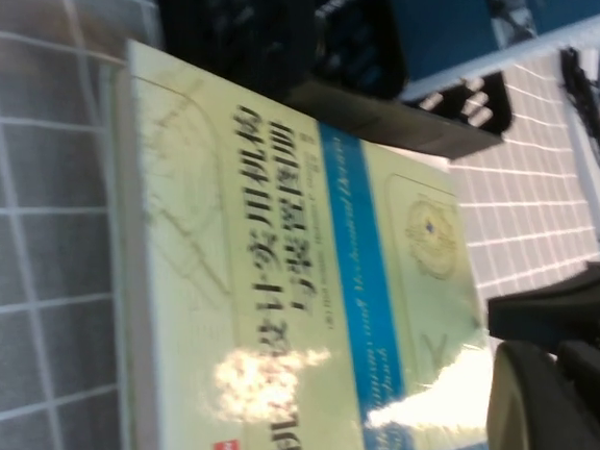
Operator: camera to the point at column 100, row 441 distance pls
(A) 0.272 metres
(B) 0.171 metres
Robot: A
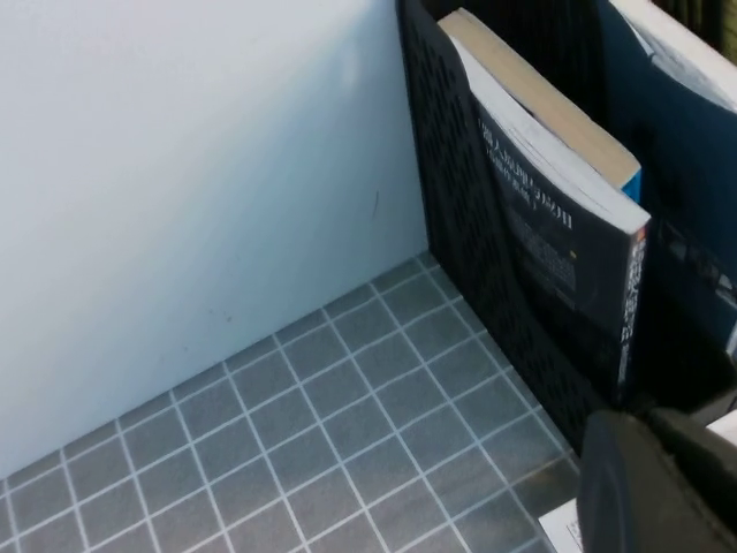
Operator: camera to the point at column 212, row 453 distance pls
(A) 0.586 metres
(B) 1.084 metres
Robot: A
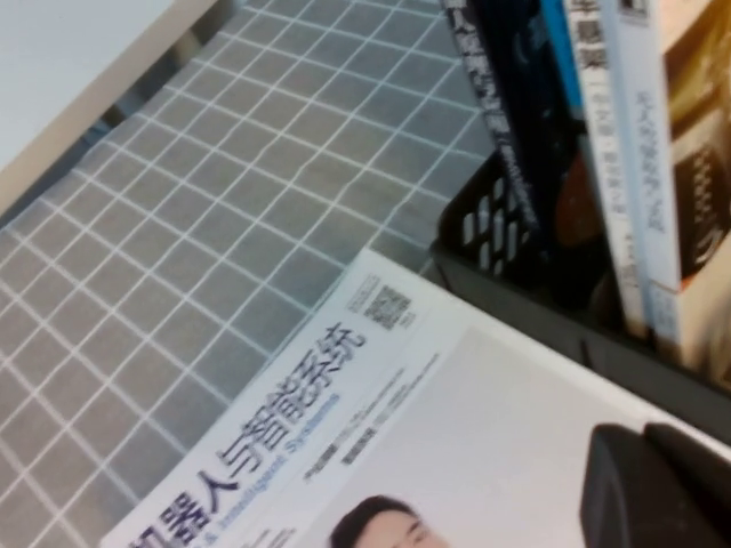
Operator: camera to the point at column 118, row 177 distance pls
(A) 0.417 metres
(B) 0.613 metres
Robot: B
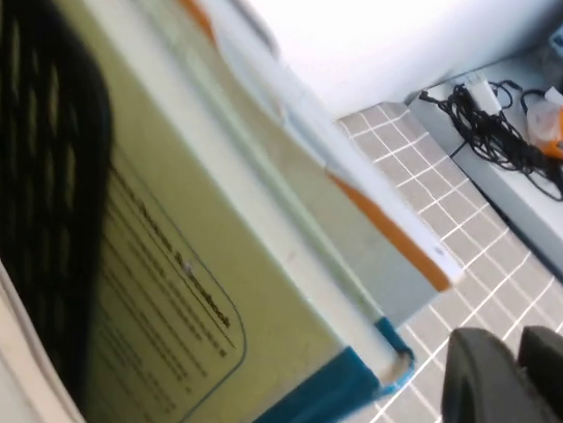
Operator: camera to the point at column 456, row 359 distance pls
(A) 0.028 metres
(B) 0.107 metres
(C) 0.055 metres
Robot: B
